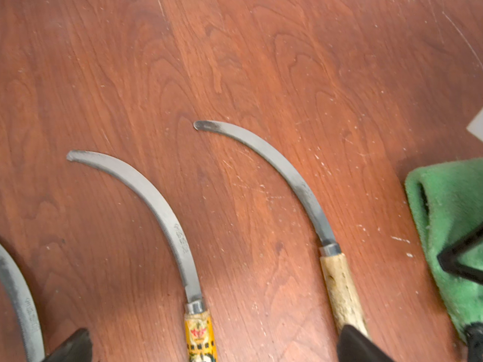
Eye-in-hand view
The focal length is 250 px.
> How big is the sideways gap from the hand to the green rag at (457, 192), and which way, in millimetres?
right 224
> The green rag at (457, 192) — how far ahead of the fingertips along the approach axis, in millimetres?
146
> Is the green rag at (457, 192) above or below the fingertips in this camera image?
above
